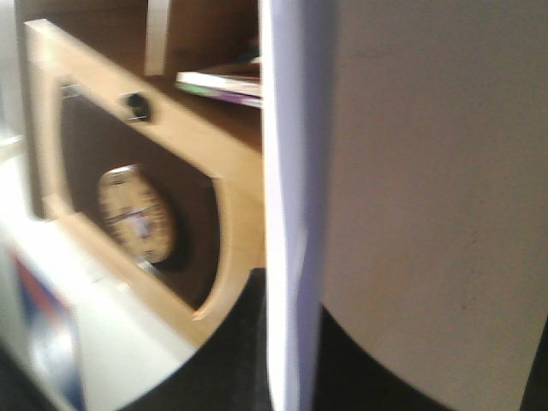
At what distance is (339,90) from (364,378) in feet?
0.854

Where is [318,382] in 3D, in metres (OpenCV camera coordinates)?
(0.007, 0.029, 0.066)

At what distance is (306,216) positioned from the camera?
0.226ft

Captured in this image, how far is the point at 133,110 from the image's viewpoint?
65.7 centimetres

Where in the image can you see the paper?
(427, 170)

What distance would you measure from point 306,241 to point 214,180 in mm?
529

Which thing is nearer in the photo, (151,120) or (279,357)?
(279,357)

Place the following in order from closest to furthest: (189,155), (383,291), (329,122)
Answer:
(329,122), (383,291), (189,155)

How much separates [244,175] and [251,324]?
1.556 feet

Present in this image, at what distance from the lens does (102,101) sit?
71.7cm

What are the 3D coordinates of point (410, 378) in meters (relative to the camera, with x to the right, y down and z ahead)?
(0.155, 0.210, 0.485)

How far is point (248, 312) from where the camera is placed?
0.296 feet

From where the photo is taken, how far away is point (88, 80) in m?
0.733

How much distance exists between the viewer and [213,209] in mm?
613

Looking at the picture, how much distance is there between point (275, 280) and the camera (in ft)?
0.348

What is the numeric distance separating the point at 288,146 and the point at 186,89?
23.83 inches

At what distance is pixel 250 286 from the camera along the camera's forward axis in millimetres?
102

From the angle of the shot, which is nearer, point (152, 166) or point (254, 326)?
point (254, 326)
